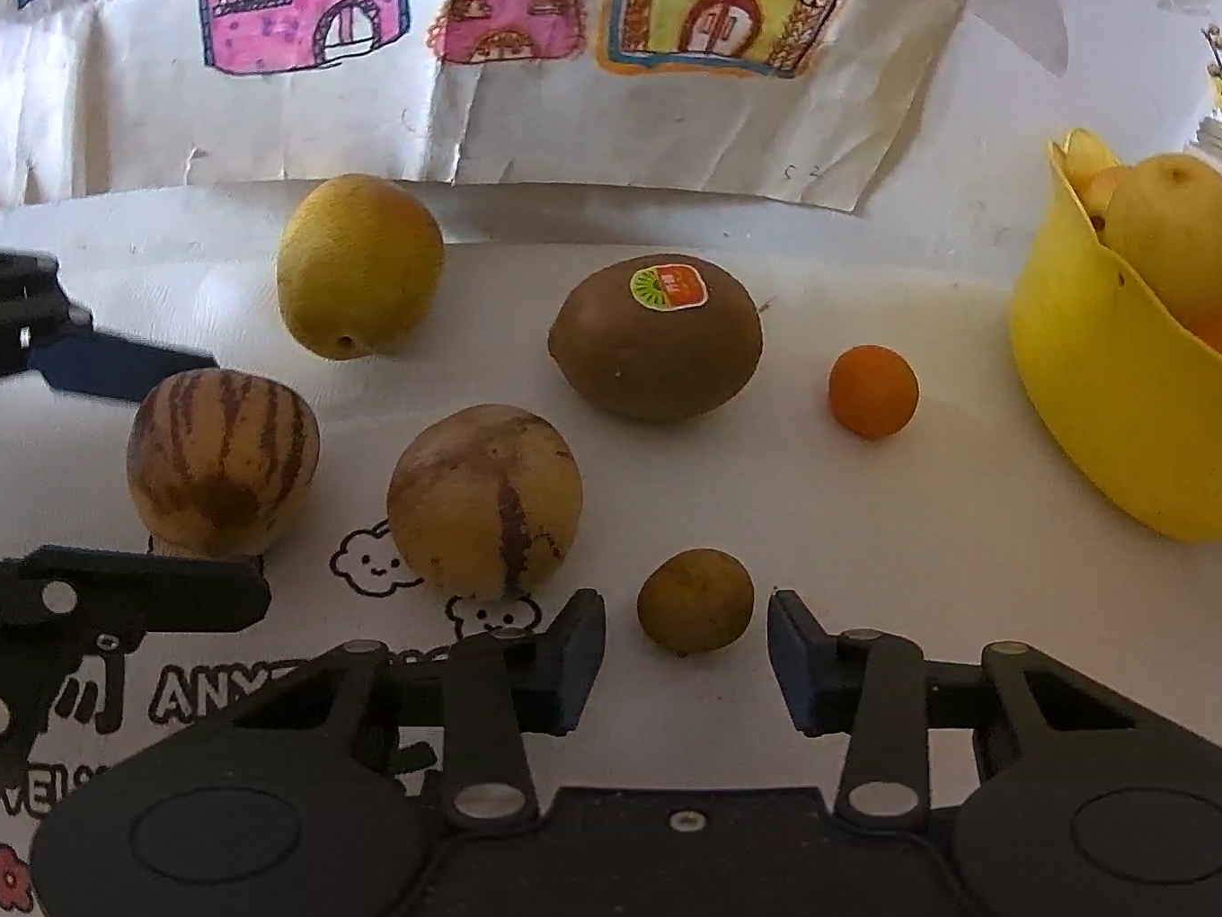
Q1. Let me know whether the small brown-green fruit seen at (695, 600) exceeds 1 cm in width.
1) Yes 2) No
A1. 1

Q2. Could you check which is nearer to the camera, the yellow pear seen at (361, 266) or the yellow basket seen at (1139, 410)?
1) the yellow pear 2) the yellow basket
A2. 1

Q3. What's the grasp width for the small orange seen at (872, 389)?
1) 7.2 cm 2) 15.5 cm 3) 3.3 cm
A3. 3

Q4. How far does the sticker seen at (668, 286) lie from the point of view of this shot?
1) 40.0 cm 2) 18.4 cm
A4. 2

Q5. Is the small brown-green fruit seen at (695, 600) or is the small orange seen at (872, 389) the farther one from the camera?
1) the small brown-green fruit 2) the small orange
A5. 2

